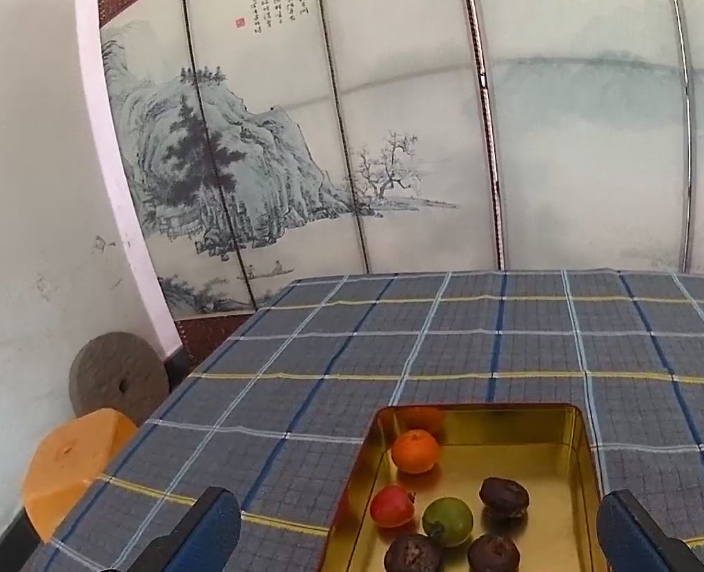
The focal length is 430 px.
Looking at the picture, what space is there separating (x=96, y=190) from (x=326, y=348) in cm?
153.5

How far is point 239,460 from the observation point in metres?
0.404

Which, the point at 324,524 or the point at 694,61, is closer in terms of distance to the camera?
the point at 324,524

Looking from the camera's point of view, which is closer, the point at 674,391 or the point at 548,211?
the point at 674,391

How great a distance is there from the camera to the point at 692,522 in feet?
0.658

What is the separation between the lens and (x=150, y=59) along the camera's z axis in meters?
1.336

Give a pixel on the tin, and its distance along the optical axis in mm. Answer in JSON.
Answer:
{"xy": [580, 444], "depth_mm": 282}

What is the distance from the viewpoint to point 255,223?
1488 millimetres

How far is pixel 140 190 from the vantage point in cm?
159.3

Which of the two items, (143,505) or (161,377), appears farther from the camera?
(161,377)

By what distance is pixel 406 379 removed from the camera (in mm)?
475

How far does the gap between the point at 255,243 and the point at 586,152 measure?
1119 mm

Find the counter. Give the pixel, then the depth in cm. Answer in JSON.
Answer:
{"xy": [691, 382], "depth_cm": 34.2}

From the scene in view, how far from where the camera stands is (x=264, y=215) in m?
1.464

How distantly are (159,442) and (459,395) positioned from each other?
1.201 ft

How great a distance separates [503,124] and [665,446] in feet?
2.700

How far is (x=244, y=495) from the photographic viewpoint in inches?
13.97

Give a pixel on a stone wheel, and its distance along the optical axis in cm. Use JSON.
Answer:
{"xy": [119, 382], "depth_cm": 151.2}

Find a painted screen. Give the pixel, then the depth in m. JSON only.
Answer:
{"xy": [553, 107], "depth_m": 0.846}

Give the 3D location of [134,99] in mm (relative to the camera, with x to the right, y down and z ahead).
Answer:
(-881, -775, 1425)

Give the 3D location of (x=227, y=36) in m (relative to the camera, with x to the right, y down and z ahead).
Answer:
(-0.446, -0.860, 1.227)

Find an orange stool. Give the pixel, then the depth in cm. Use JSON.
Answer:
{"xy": [70, 466], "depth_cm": 71.9}
